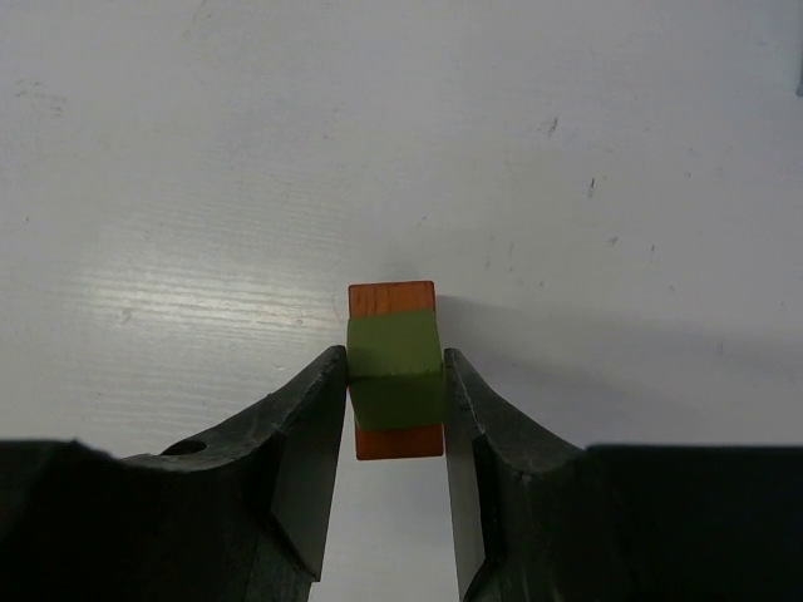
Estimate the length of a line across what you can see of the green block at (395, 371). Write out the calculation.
Actual span ≈ 3.8 cm
Endpoints: (389, 315), (402, 428)
Apparent span = √((402 - 389)² + (428 - 315)²) = 114 px
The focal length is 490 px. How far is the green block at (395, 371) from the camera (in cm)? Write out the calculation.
Distance from the camera = focal length × actual span / apparent span = 490 × 3.8 / 114 = 16.3 cm
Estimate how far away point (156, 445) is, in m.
0.24
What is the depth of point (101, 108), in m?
0.25
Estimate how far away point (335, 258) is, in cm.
24.3
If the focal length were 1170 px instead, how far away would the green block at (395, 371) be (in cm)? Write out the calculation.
Distance from the camera = focal length × actual span / apparent span = 1170 × 3.8 / 114 = 39.0 cm
